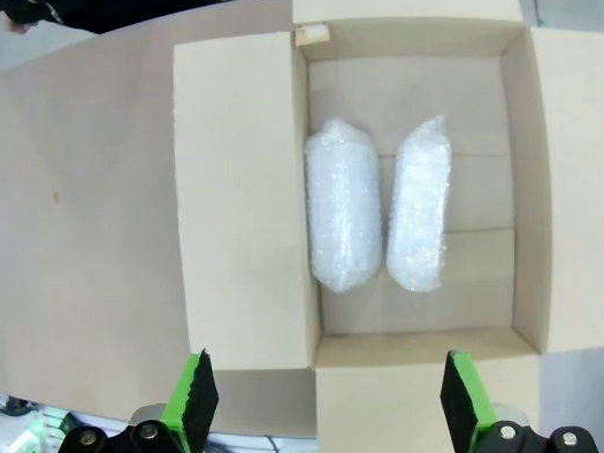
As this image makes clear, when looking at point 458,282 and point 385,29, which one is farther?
point 458,282

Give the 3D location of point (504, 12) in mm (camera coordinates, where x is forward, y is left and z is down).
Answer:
(356, -207, -223)

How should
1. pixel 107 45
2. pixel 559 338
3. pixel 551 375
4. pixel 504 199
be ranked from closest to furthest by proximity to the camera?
pixel 559 338, pixel 504 199, pixel 107 45, pixel 551 375

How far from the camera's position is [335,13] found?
38.1 cm

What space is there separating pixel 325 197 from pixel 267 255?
8.3cm

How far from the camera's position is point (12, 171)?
575 mm

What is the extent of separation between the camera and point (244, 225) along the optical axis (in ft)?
1.31

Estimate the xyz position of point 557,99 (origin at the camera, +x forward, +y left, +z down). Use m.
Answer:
(0.355, -0.257, -0.131)

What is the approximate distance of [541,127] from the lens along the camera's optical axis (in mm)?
370

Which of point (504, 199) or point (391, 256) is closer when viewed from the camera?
point (391, 256)

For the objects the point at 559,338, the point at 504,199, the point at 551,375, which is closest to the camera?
the point at 559,338

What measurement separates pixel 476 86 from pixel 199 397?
18.77 inches

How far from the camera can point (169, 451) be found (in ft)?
0.30

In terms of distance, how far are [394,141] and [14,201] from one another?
1.952 feet

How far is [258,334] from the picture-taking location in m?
0.41

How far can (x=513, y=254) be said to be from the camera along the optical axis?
0.47 metres

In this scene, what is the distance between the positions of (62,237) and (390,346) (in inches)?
19.44

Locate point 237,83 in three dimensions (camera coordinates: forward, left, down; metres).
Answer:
(0.393, 0.063, -0.141)

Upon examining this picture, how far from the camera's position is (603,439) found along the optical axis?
51.33 inches

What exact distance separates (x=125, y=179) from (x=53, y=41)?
4.875 feet

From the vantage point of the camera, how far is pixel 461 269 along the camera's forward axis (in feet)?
1.58

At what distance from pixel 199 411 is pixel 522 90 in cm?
44.5

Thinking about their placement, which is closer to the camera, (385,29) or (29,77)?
(385,29)
